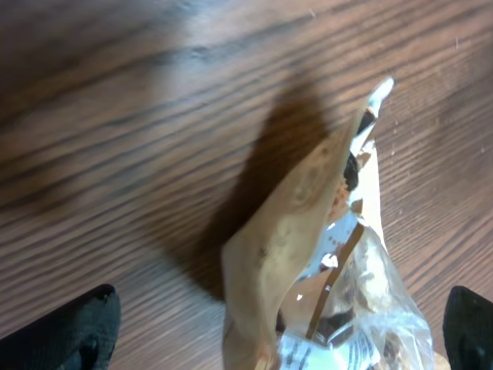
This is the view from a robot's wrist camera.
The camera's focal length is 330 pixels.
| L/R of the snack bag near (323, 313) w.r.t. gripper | right |
